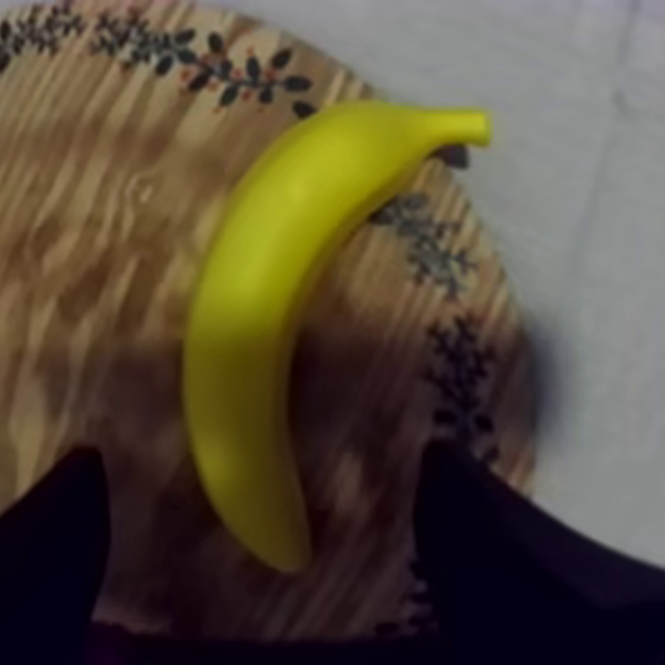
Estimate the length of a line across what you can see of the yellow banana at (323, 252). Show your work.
Real span: about 13.7 cm
Opposite edges: (214, 508), (388, 103)
Apparent span = sqrt((388 - 214)^2 + (508 - 103)^2) = 441 px
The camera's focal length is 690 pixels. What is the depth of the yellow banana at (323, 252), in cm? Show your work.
Depth = focal length * real span / apparent span = 690 * 13.7 / 441 = 21.4 cm
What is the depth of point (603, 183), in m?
0.22
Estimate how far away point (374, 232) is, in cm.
22.5
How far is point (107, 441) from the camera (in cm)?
24.3
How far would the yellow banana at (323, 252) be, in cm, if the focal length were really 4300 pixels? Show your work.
Depth = focal length * real span / apparent span = 4300 * 13.7 / 441 = 133.6 cm
